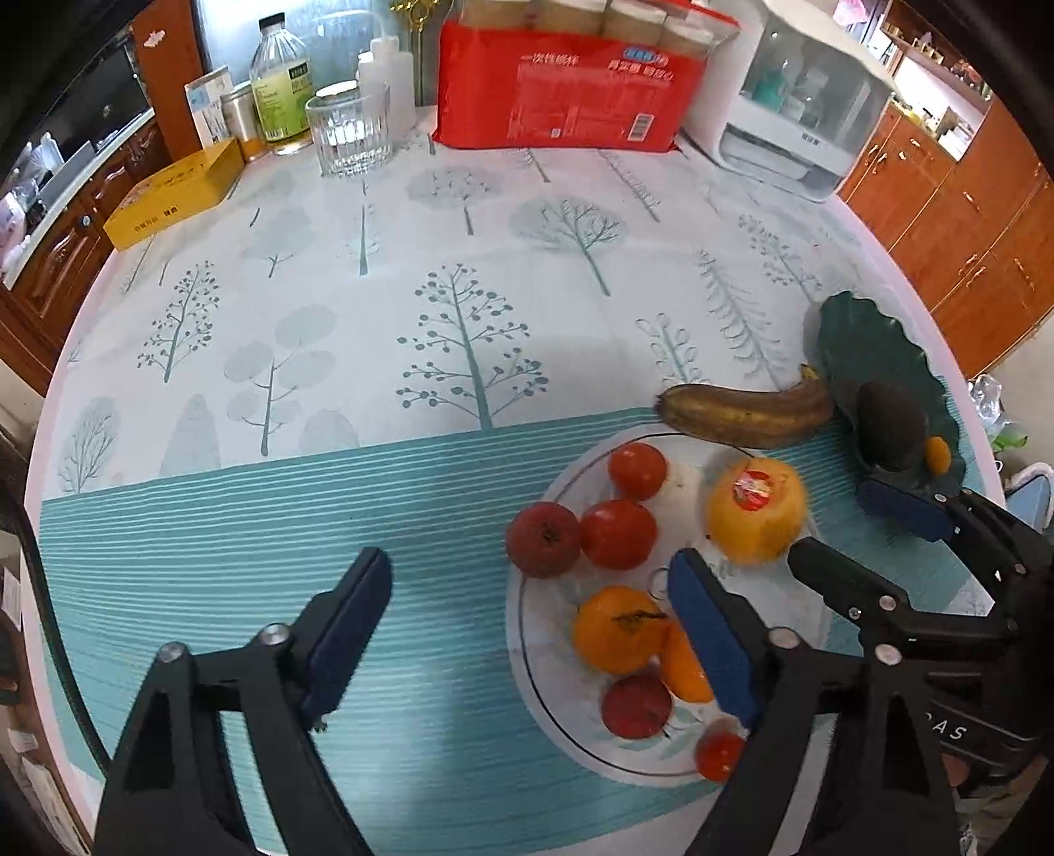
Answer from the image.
Operator: If this photo were flipped left-to-right, on which side would the green scalloped plate near (865, 346) appear, right or left?
Robot: left
Operator: In photo terms, if a rope tied to the green scalloped plate near (865, 346) is pulled leftwards, does the green scalloped plate near (865, 346) move away from the centre or toward the centre?
Robot: toward the centre
